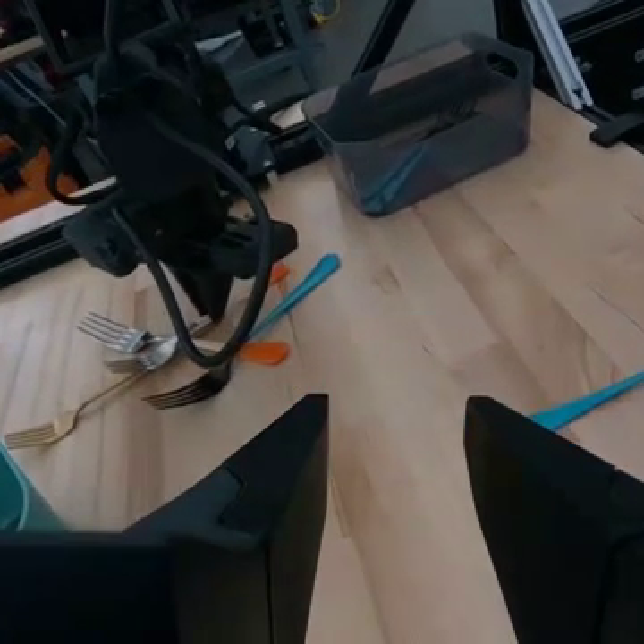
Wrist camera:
- the fork at [210, 383] distance (gripper tips): 35cm
